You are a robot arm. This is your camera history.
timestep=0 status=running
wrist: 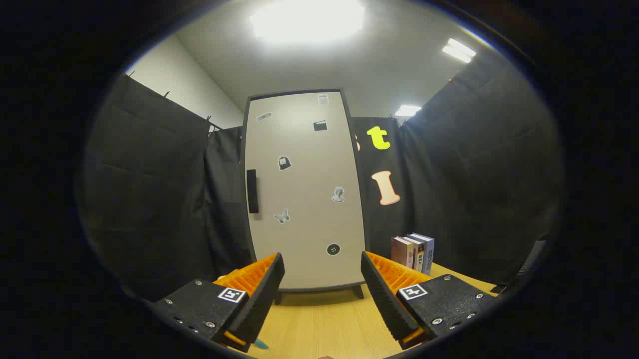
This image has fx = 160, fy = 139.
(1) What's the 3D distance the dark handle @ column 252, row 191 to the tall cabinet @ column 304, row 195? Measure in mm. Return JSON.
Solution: {"value_mm": 147}
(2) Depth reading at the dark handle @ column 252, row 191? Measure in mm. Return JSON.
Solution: {"value_mm": 428}
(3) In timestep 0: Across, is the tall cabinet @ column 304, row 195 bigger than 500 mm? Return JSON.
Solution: {"value": false}
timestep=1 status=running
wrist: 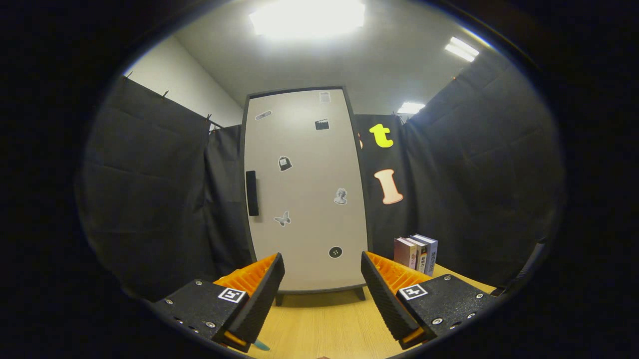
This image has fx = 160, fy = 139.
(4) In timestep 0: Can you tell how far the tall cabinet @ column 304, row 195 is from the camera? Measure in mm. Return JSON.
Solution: {"value_mm": 444}
